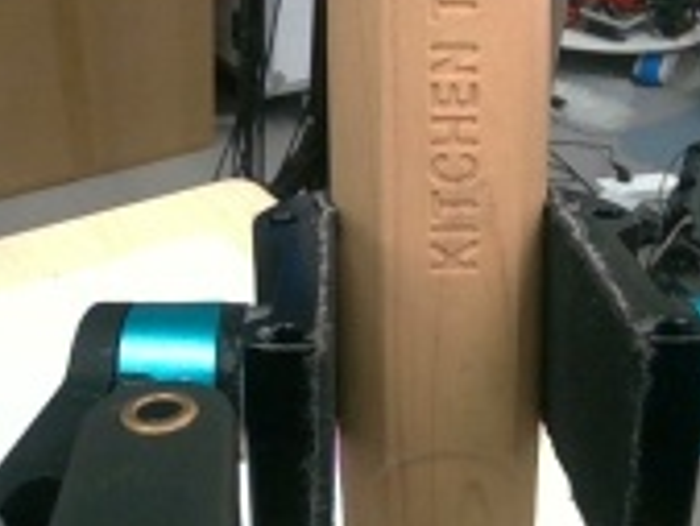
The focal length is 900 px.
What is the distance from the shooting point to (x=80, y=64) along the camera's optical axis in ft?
6.590

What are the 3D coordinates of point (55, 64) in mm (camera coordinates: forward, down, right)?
(1972, -441, -650)

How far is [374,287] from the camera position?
9.3 centimetres

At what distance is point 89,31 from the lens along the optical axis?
1.987 meters

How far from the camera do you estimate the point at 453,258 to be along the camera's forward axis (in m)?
0.091

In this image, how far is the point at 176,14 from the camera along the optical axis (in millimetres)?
2104

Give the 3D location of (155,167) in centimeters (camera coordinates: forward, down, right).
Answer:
(225.5, -24.0, -48.9)

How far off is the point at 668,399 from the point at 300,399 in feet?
0.097

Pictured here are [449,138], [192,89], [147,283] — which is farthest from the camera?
[192,89]

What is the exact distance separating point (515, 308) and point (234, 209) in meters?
0.697

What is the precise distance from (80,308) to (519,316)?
58.0 centimetres

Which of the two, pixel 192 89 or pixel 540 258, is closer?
pixel 540 258

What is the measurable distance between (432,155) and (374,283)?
0.014 m

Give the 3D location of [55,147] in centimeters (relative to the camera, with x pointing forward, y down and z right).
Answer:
(207.0, -26.9, -68.0)

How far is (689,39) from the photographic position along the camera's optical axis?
2.852 m

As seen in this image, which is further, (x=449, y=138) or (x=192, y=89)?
(x=192, y=89)

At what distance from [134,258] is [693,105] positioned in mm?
2381

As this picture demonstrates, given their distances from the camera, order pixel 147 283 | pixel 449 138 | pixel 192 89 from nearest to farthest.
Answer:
pixel 449 138 < pixel 147 283 < pixel 192 89

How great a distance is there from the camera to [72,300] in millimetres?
645

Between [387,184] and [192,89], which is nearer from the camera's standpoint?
[387,184]

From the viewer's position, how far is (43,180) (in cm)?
208.9

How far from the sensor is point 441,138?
0.089 metres

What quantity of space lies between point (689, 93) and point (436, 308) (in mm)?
2916
